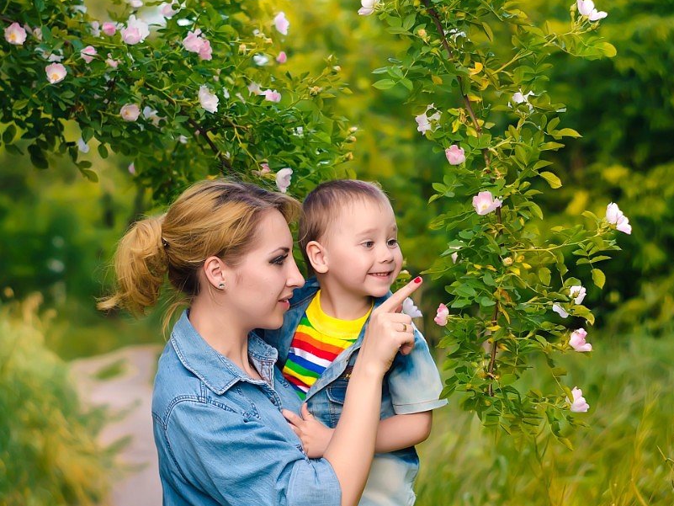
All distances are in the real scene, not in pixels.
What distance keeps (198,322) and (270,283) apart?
0.21 meters

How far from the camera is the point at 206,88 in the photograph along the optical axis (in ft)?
8.58

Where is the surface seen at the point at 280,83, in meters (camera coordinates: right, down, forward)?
(-0.18, -0.55, 2.90)

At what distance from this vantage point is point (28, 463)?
4803mm

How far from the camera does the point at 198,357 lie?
201 centimetres

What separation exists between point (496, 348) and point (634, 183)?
12.6 ft

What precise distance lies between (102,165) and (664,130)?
31.7 feet

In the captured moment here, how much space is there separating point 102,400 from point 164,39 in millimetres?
6188

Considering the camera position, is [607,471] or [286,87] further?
[607,471]

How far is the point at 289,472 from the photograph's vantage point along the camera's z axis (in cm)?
187

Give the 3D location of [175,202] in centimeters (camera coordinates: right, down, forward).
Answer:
(-40, -12, 218)

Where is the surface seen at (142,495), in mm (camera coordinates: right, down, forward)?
(-1263, 1576, 5752)

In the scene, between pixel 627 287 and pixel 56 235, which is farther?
pixel 56 235

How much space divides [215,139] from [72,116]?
45 cm

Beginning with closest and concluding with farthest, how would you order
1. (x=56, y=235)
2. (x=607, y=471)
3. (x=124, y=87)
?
1. (x=124, y=87)
2. (x=607, y=471)
3. (x=56, y=235)

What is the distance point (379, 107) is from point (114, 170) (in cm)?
857

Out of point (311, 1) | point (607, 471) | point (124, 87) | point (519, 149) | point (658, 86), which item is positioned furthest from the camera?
point (311, 1)

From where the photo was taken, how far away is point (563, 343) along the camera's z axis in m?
2.07

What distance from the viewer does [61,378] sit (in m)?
6.36

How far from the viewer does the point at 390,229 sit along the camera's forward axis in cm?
222

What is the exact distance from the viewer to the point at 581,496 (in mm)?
3611

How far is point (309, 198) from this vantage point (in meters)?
2.33

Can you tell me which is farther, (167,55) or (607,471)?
(607,471)
